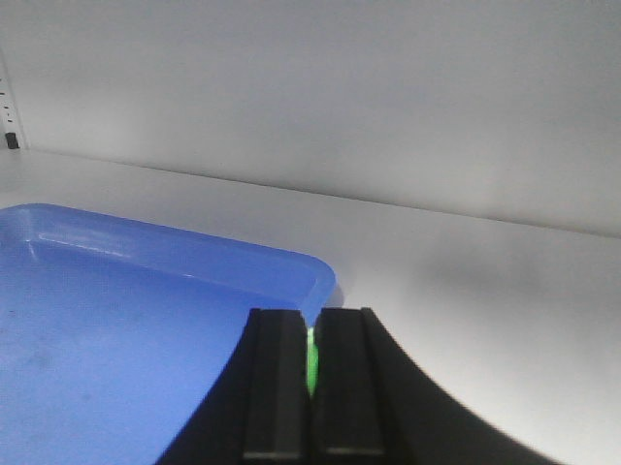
Quick one: depth of point (x=158, y=169)? In inches, please. No need to be exact. Answer in a sentence.
From the viewpoint of this photo, point (x=158, y=169) is 24 inches away.

camera to point (x=522, y=183) longer than camera to point (x=248, y=178)?
no

Please report the distance between the lens and point (x=488, y=196). In inches, please. No need to be exact. Answer in a sentence.
The distance between the camera and point (x=488, y=196) comes out to 19 inches.

